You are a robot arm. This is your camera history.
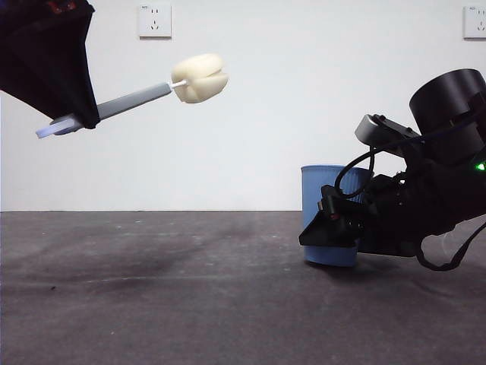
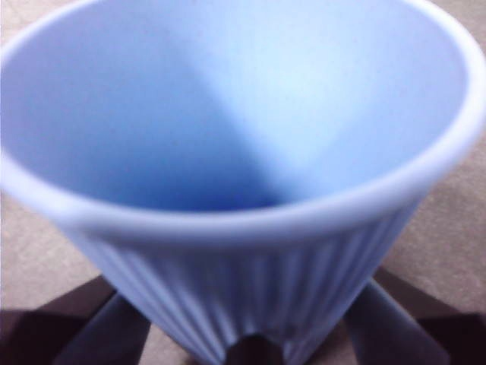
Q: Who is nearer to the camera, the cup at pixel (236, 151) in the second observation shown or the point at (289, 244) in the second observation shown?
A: The point at (289, 244) in the second observation shown
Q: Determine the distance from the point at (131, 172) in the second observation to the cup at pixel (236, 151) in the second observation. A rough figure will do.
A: Approximately 4 centimetres
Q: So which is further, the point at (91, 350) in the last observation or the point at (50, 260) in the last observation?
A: The point at (50, 260) in the last observation
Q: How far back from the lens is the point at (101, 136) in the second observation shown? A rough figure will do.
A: Approximately 8 centimetres
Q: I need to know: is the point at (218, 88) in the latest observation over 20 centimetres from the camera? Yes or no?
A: No
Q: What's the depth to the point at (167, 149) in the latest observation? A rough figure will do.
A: Approximately 10 centimetres
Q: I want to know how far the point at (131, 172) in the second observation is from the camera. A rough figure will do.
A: Approximately 9 centimetres
